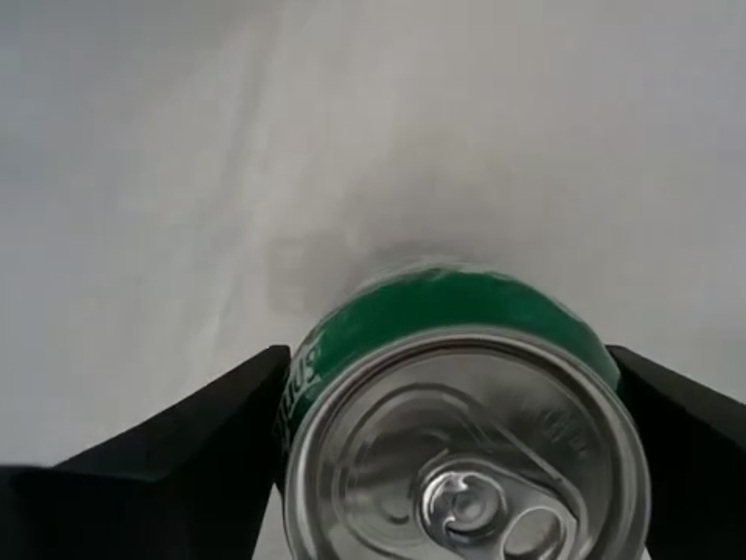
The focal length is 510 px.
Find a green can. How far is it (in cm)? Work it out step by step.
Location: (454, 420)
Edges: (280, 413), (628, 413)
Span in the image = 628 − 280 = 348 px
True span ≈ 5.7 cm
Depth = focal length × true span / span in the image = 510 × 5.7 / 348 = 8.4 cm
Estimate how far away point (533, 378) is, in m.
0.08
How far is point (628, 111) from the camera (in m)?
0.19
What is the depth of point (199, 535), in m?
0.07
